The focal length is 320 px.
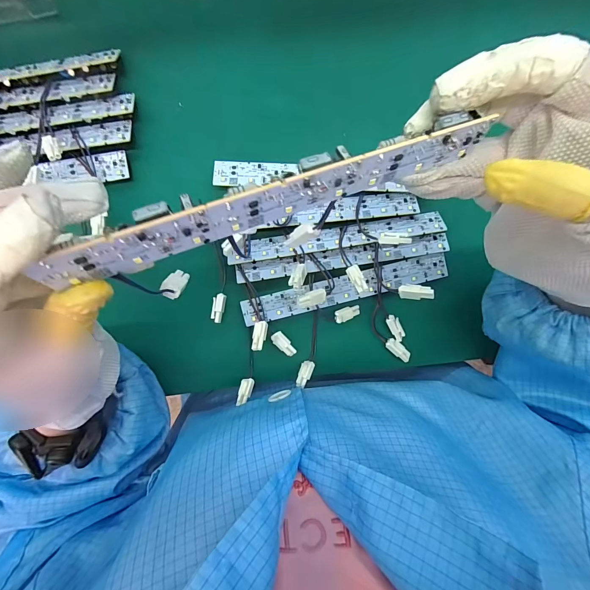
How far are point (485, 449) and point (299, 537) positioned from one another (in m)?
0.151

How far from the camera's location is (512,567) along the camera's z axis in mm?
131

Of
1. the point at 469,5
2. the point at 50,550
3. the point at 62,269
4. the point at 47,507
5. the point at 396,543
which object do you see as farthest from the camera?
the point at 469,5

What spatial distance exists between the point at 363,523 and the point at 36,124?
1.231 feet

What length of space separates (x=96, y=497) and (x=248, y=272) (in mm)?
220

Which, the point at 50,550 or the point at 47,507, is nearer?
the point at 50,550

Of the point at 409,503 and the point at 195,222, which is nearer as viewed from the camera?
the point at 195,222

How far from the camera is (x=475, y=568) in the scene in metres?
0.141

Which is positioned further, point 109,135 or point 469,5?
point 469,5

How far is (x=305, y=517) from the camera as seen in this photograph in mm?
183

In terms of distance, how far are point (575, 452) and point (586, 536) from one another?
0.153 feet

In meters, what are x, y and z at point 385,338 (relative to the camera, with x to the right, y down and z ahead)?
(0.088, 0.042, 0.314)

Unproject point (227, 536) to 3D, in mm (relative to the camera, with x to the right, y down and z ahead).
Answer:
(-30, 108, 144)

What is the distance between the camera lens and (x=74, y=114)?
0.273 metres

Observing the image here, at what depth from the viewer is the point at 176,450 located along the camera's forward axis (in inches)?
9.48

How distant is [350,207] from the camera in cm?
28.9

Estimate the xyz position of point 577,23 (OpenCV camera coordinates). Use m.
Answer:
(0.361, -0.347, 0.416)

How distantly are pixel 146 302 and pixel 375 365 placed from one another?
24.2 cm

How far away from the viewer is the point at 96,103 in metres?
0.275

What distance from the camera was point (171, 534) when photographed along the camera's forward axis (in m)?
0.205

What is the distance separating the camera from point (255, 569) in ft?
0.454

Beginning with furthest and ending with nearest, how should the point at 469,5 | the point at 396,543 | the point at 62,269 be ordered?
1. the point at 469,5
2. the point at 396,543
3. the point at 62,269

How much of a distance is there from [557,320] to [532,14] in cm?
47.8
